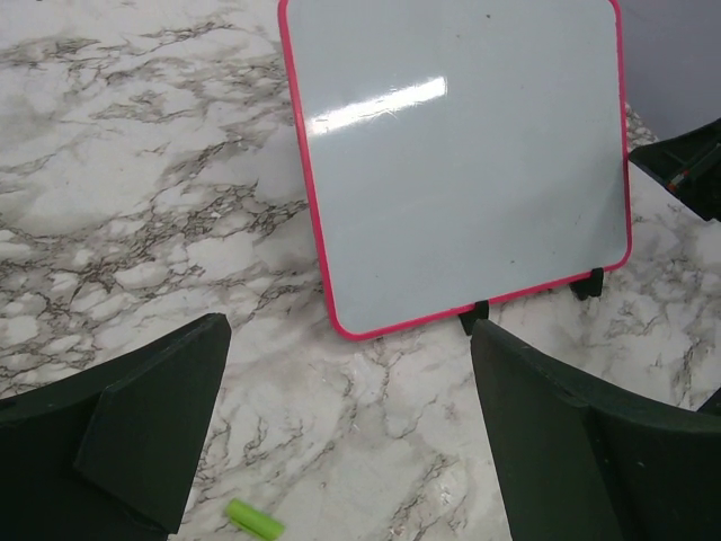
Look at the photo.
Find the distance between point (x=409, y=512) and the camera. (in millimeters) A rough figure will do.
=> Estimated at 345 millimetres.
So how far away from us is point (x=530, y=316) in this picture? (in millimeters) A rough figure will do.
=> Its depth is about 456 millimetres.
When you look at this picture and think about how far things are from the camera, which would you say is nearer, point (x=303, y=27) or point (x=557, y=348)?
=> Point (x=303, y=27) is closer.
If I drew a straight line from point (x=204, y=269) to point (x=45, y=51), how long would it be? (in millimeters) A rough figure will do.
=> Somewhere around 279 millimetres.
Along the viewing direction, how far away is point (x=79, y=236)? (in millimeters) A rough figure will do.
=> Approximately 362 millimetres.
